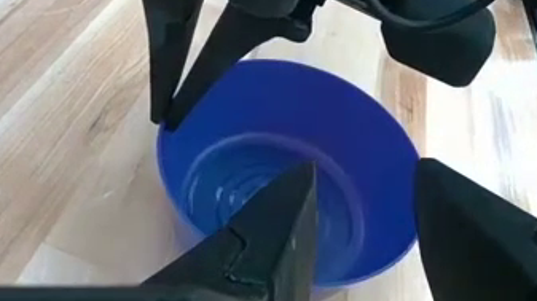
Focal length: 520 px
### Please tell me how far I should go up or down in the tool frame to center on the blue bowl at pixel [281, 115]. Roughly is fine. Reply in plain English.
Move 5 centimeters down.

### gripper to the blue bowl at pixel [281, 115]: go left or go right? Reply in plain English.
Left, I think.

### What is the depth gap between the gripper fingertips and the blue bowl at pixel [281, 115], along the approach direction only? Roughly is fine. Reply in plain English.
Approximately 16 centimeters.

